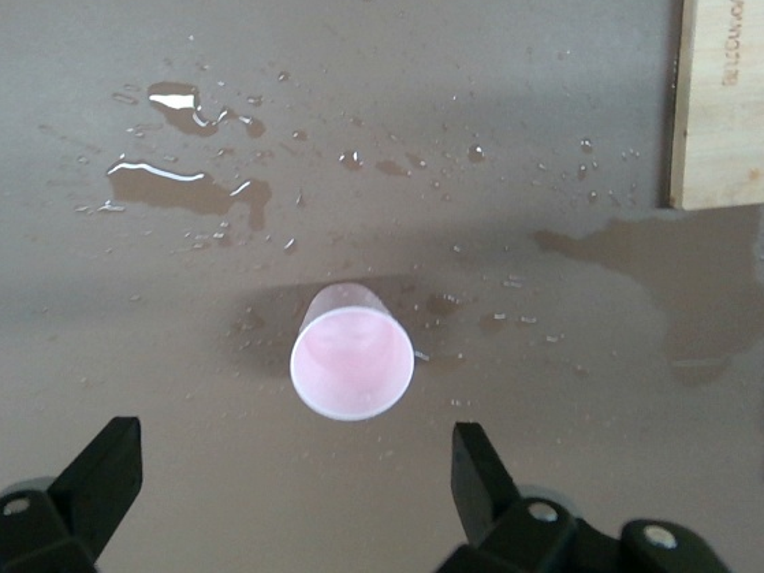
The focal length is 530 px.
1. To center the gripper on the pink cup seen at (358, 378), go left or right?
right
2. Moving forward 20 in along where it's aimed, does the hand stay short of the pink cup seen at (358, 378)? Write 1 for yes and 0 for no.
0
